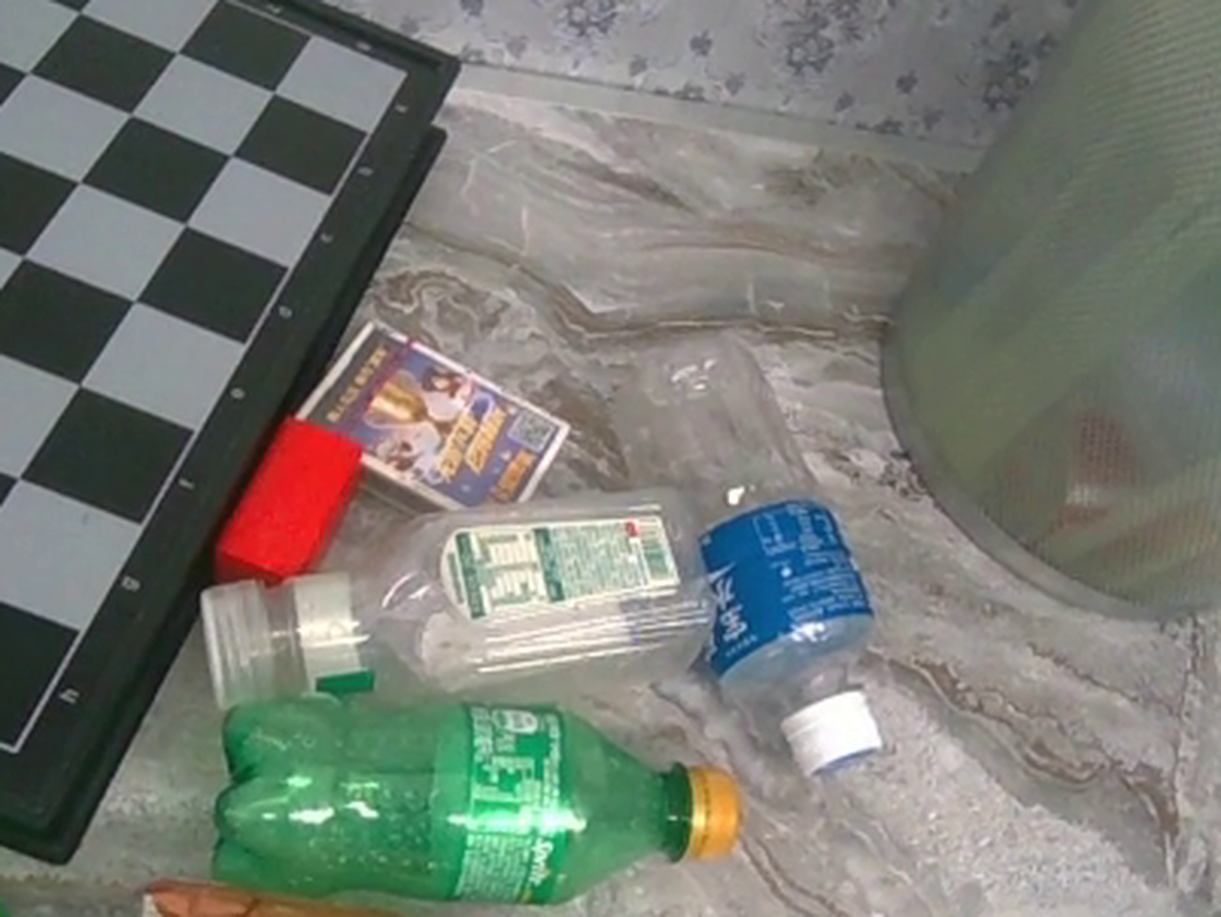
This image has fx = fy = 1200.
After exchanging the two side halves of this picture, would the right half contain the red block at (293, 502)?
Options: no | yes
yes
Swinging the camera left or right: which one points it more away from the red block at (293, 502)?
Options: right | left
right
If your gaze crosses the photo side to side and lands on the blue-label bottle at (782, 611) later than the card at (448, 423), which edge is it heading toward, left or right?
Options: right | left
right
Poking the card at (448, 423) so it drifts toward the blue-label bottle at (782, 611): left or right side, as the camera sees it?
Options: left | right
left
